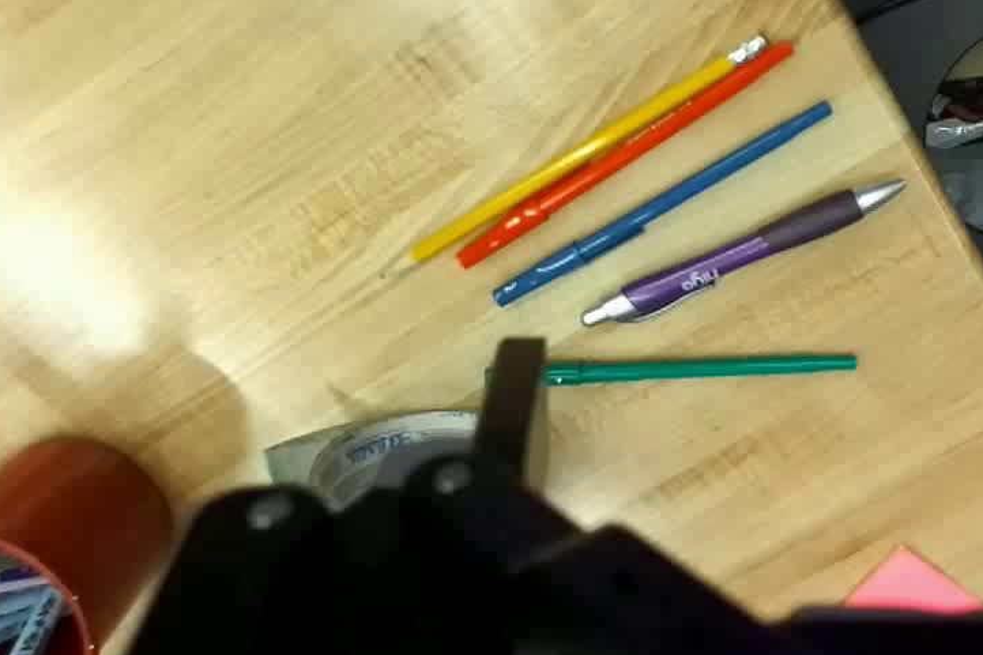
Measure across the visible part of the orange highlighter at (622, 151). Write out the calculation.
Actual size ≈ 15.2 cm
Endpoints: (458, 261), (788, 42)
Size in the image = √((788 - 458)² + (261 - 42)²) = 396 px
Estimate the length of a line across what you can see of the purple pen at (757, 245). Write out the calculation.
Actual size ≈ 13.6 cm
Endpoints: (584, 324), (900, 181)
Size in the image = √((900 - 584)² + (324 - 181)²) = 347 px
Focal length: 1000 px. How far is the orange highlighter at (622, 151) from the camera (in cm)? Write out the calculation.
Distance from the camera = focal length · actual size / size in the image = 1000 · 15.2 / 396 = 38.4 cm
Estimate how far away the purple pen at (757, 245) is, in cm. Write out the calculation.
Distance from the camera = focal length · actual size / size in the image = 1000 · 13.6 / 347 = 39.2 cm
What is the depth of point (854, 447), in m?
0.431
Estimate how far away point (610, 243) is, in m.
0.392
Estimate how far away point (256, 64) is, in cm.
37.6
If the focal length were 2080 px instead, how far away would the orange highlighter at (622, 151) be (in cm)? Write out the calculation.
Distance from the camera = focal length · actual size / size in the image = 2080 · 15.2 / 396 = 79.8 cm
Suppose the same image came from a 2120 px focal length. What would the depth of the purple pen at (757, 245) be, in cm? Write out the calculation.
Distance from the camera = focal length · actual size / size in the image = 2120 · 13.6 / 347 = 83.1 cm
